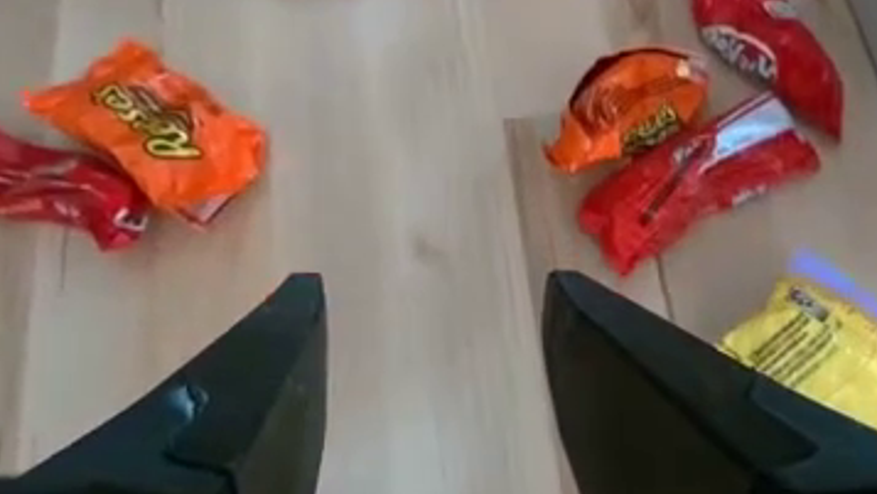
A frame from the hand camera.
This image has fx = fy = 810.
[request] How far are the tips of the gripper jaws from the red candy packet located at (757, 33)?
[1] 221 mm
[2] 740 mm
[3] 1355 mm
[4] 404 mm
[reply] [1] 221 mm
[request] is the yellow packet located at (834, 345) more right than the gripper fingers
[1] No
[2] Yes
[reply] [2] Yes
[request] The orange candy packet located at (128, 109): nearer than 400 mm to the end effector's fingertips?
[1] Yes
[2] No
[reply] [1] Yes
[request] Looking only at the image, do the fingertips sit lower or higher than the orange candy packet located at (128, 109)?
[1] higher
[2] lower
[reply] [2] lower
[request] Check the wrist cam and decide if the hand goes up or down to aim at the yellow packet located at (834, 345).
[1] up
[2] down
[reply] [2] down
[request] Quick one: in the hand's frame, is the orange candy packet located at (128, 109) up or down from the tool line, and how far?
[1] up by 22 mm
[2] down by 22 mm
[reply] [2] down by 22 mm
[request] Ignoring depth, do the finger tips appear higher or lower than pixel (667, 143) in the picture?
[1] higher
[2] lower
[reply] [2] lower
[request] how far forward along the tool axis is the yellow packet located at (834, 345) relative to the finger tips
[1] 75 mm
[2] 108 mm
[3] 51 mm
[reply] [2] 108 mm
